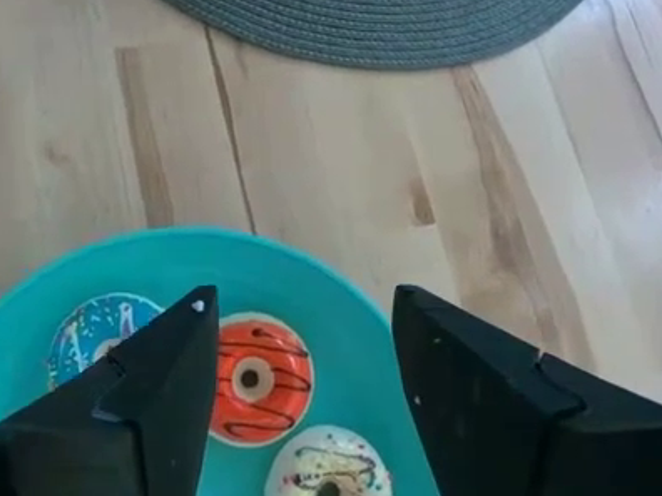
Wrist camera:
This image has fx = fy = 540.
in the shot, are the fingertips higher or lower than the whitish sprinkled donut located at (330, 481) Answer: higher
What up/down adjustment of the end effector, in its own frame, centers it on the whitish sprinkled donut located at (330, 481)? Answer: down: 104 mm
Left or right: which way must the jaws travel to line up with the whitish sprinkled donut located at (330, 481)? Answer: right
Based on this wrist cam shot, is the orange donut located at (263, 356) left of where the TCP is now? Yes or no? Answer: yes
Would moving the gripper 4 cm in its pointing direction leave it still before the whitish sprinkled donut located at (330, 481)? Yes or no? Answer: yes
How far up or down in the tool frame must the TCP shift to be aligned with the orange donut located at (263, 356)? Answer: down: 62 mm
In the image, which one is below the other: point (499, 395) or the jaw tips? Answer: point (499, 395)
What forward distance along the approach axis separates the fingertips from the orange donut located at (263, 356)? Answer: 78 mm
